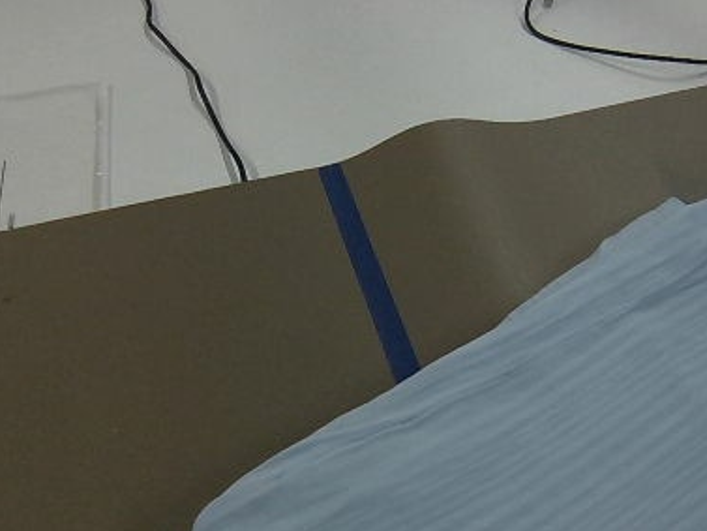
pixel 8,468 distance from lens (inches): 12
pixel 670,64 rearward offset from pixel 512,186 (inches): 9
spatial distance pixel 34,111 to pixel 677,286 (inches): 17
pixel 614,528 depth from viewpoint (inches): 10
